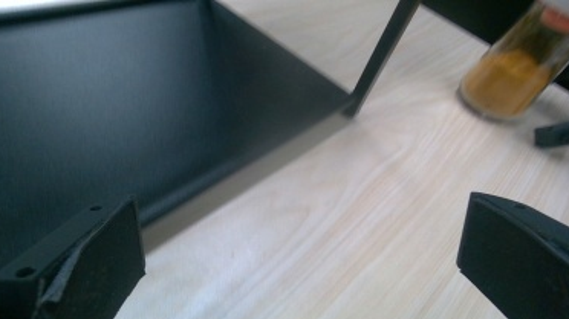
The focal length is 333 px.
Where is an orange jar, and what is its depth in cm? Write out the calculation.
Position in the image: (514, 72)
Edge pixels: (507, 32), (554, 77)
Apparent span = sqrt((554 - 507)**2 + (77 - 32)**2) = 65 px
True span ~ 5.2 cm
Distance = focal length * true span / apparent span = 333 * 5.2 / 65 = 26.6 cm
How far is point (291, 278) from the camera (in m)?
0.167
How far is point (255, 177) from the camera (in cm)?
20.2
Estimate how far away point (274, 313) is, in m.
0.154
